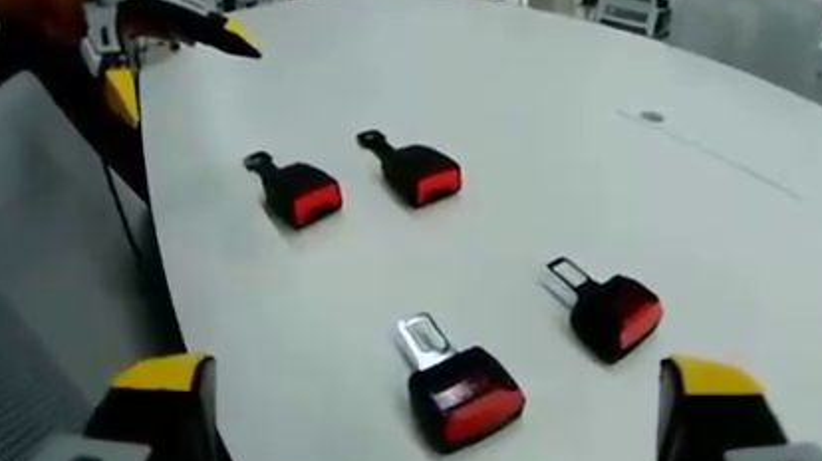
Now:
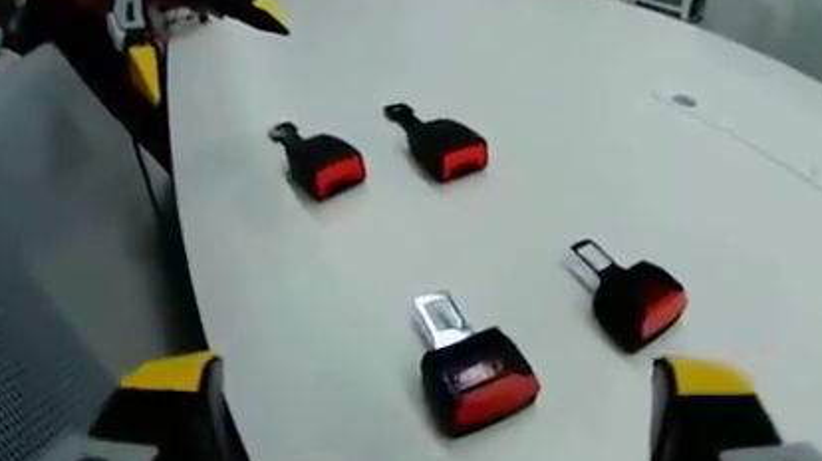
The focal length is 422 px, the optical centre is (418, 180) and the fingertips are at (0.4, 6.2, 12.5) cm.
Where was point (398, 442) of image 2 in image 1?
[387, 460]
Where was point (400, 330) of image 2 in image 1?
[384, 353]
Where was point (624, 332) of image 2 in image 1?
[603, 344]
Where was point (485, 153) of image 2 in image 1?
[458, 178]
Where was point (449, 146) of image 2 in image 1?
[423, 171]
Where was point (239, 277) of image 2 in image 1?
[220, 305]
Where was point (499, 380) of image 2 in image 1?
[486, 396]
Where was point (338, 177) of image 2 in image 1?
[316, 205]
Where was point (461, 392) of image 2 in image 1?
[449, 409]
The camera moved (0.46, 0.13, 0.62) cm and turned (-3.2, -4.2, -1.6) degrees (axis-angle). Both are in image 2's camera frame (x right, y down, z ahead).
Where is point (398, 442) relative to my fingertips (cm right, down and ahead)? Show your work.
In image 1: (387, 460)
Lens distortion: too large to triangulate
Estimated depth: about 18.2 cm
Right of the camera: about -1.0 cm
Down from the camera: about 13.1 cm
Offset = (right, down, depth) - fingertips = (-1.0, 13.1, 18.2) - (0.4, 6.2, 12.5) = (-1.4, 6.9, 5.7) cm
Between the fingers? no
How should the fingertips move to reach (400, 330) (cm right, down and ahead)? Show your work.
In image 1: (384, 353)
Lens distortion: too large to triangulate
Estimated depth: about 24.0 cm
Right of the camera: about -1.1 cm
Down from the camera: about 9.0 cm
Offset = (right, down, depth) - fingertips = (-1.1, 9.0, 24.0) - (0.4, 6.2, 12.5) = (-1.5, 2.8, 11.5) cm
Between the fingers? no
